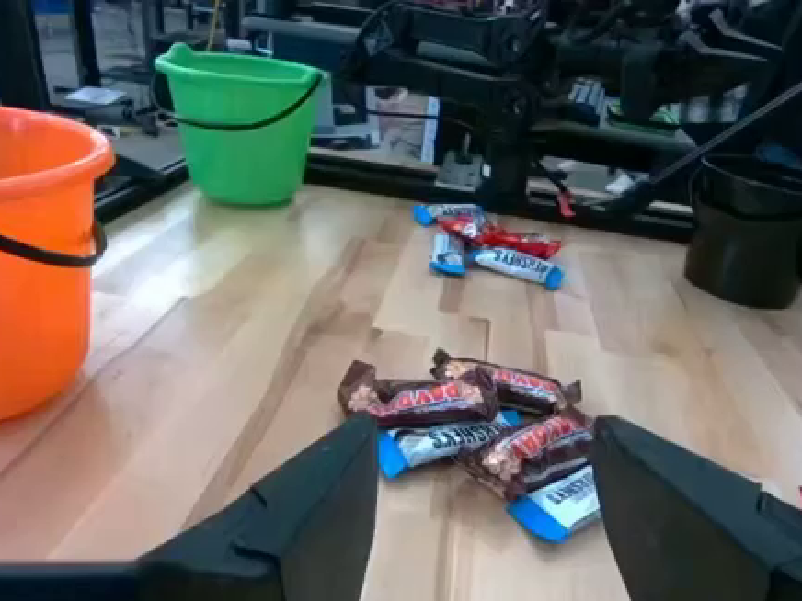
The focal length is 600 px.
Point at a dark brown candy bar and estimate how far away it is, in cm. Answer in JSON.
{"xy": [451, 401], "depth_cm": 34.5}
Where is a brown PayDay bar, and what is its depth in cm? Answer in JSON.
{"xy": [536, 453], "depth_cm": 30.9}
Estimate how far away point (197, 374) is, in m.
0.36
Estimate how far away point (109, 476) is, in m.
0.28
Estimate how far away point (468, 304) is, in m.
0.50
